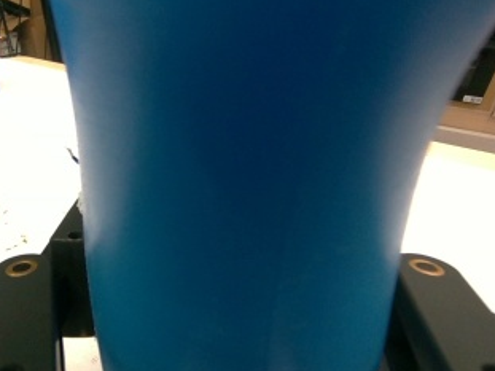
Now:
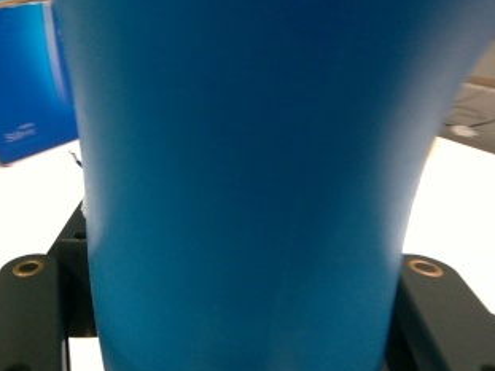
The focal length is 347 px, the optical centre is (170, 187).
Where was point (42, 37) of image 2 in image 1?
out of view
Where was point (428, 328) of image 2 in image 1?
on the gripper
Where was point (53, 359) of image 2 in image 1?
on the gripper
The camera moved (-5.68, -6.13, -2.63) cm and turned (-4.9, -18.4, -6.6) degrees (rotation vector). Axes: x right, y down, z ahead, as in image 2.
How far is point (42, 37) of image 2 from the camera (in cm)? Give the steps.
Same point in image 1: out of view, so can't triangulate
Depth by eye ≈ 37.7 cm
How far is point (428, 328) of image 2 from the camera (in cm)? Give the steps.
Same point in image 1: it moves with the camera, so can't triangulate
Depth by eye ≈ 5.8 cm
